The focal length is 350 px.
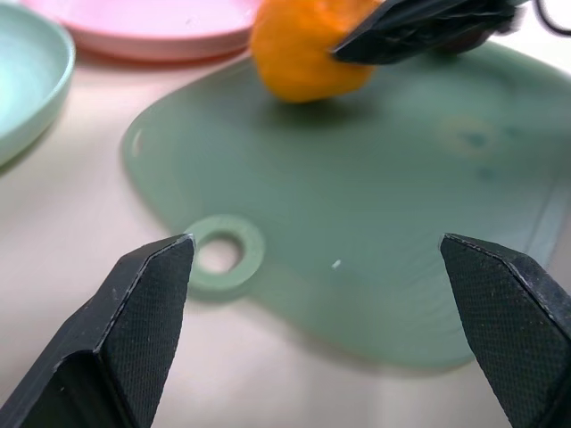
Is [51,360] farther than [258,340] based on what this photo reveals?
No

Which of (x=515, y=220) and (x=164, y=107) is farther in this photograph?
(x=164, y=107)

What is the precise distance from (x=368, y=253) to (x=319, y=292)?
2.8 cm

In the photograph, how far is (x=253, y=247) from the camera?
14.4cm

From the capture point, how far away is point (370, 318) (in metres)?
0.13

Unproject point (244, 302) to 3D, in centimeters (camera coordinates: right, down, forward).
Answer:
(-1.5, 3.2, 13.0)

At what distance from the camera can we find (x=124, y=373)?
0.203ft

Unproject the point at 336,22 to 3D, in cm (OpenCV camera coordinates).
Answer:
(2.5, -9.2, 16.7)

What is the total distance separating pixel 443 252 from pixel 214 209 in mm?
95

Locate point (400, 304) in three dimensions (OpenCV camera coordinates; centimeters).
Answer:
(4.3, 3.4, 13.2)

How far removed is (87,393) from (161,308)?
2.3 centimetres

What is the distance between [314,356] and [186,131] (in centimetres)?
13.3

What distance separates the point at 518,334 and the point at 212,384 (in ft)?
0.29

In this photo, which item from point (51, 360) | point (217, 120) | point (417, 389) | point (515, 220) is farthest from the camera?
point (217, 120)

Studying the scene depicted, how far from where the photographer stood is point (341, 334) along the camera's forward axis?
4.88 inches

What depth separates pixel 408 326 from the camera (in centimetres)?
12.7

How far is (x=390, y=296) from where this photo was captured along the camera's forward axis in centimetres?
13.4

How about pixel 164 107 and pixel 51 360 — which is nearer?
pixel 51 360

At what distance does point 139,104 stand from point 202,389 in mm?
163

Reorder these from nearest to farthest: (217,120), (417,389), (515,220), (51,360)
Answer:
(51,360)
(417,389)
(515,220)
(217,120)

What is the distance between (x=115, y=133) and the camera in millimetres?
186

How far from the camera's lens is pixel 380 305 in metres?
0.13

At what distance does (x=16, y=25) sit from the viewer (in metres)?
0.22
